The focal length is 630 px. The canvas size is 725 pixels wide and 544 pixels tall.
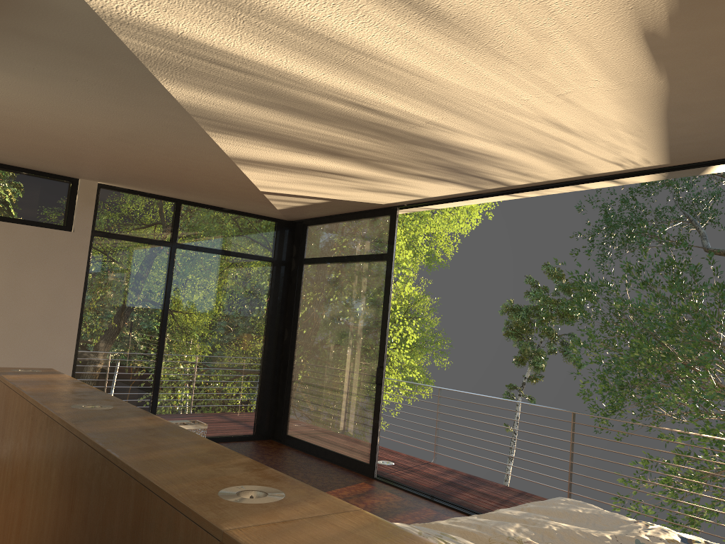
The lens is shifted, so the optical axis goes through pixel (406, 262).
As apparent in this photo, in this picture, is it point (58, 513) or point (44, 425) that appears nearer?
point (58, 513)

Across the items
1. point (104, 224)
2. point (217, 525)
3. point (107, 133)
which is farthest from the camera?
point (104, 224)

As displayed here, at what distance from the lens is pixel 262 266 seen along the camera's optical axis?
703 cm

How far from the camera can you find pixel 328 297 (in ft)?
21.5

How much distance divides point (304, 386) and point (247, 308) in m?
1.08

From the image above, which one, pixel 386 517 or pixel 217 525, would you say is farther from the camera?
pixel 386 517

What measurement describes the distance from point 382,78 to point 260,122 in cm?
70

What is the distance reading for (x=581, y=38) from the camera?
1.56m

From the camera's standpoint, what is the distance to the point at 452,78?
6.13ft

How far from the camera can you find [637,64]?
1.78 meters

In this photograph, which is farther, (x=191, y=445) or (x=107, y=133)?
(x=107, y=133)

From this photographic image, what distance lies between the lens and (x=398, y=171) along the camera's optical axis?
3682 millimetres

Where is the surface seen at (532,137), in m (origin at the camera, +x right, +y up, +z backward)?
(0.57, 0.56, -2.81)

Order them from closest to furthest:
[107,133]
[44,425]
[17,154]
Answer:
[44,425] < [107,133] < [17,154]

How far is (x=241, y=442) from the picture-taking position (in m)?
6.74

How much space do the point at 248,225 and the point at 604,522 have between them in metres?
5.17

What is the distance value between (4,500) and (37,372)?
2.86ft

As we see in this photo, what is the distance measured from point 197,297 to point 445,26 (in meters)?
5.64

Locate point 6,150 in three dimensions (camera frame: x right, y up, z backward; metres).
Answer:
(-2.75, 0.77, -4.30)

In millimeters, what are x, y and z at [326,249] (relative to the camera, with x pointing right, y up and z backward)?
(-860, 139, -6706)

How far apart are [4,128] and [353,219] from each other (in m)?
3.51

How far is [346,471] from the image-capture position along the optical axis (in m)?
5.81

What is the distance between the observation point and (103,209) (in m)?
5.96
